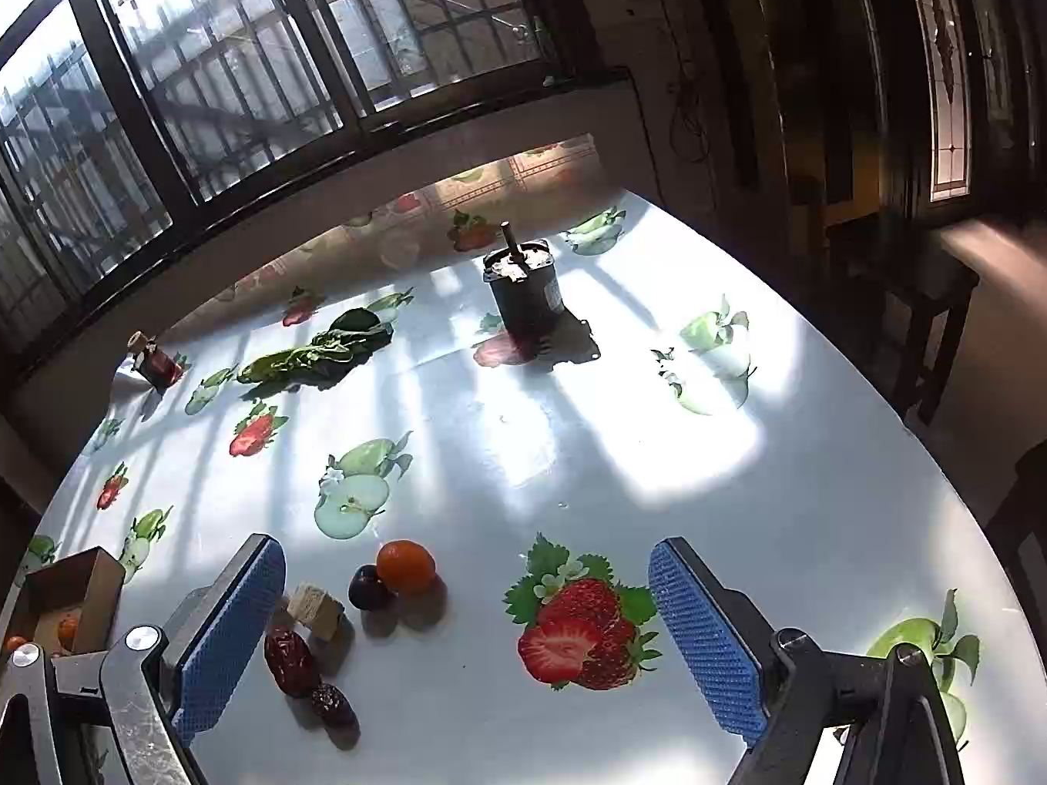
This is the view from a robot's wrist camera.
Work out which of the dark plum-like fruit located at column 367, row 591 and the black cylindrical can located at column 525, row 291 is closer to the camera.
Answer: the dark plum-like fruit
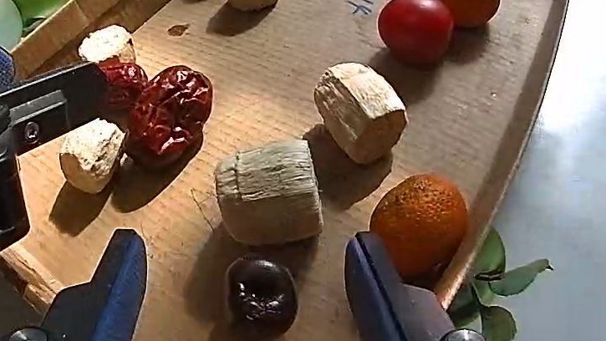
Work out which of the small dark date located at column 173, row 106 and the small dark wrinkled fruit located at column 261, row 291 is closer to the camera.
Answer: the small dark wrinkled fruit
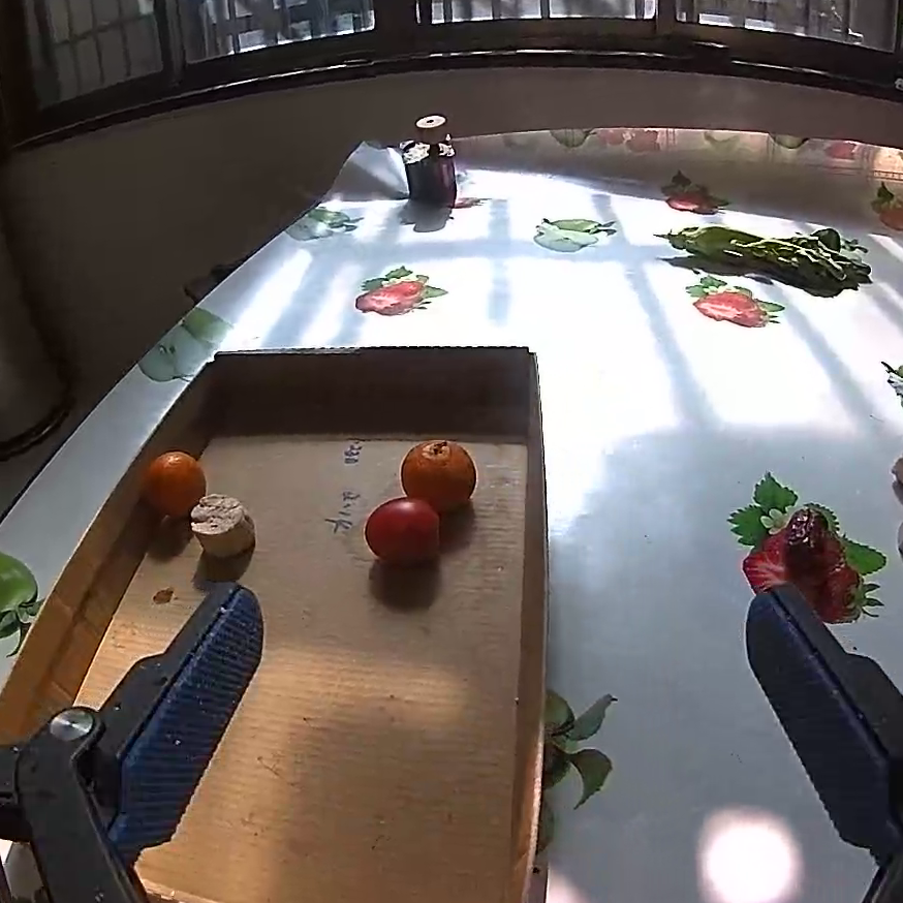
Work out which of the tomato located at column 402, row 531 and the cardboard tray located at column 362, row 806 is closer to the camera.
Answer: the cardboard tray
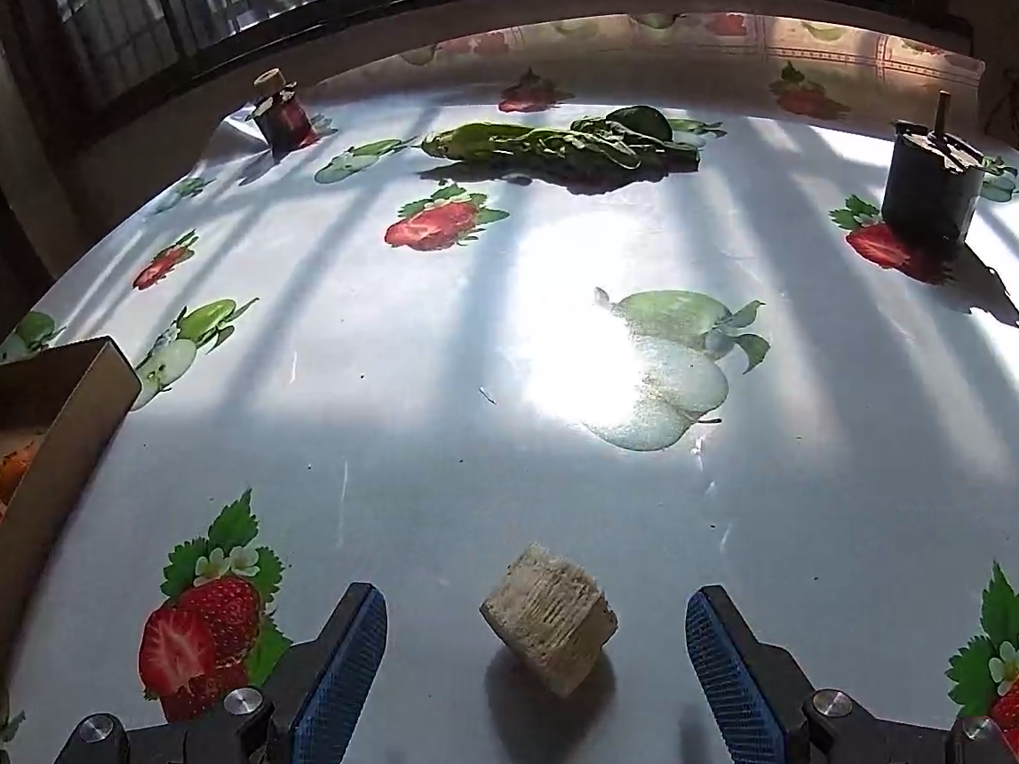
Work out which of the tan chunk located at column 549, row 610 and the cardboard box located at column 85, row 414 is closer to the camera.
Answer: the tan chunk
